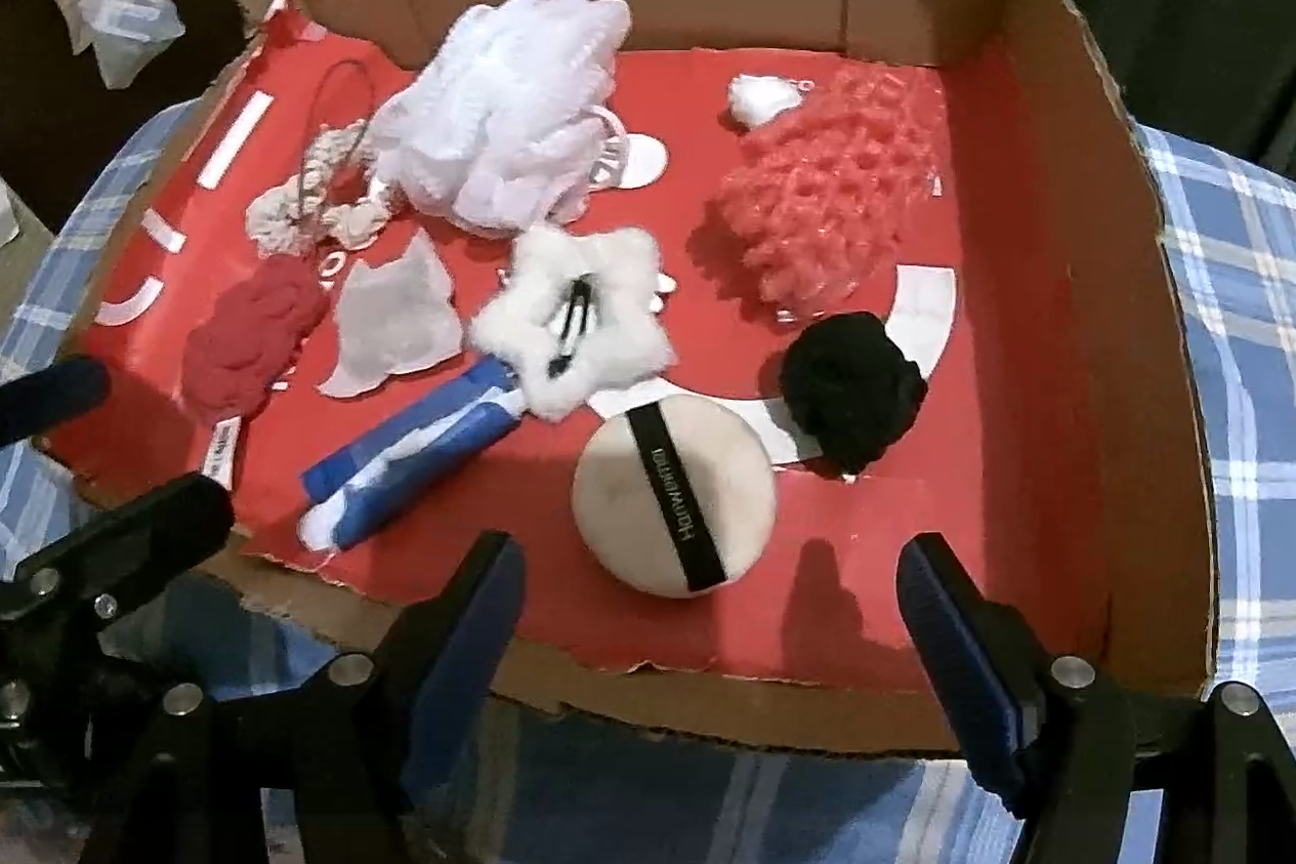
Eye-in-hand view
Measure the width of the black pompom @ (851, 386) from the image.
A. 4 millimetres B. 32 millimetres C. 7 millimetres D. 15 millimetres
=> B
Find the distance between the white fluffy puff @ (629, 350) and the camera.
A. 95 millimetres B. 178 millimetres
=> B
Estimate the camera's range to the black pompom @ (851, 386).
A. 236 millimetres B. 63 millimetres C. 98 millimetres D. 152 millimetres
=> D
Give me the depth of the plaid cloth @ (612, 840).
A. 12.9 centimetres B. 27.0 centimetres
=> A
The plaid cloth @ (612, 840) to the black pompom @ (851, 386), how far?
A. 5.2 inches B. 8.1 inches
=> A
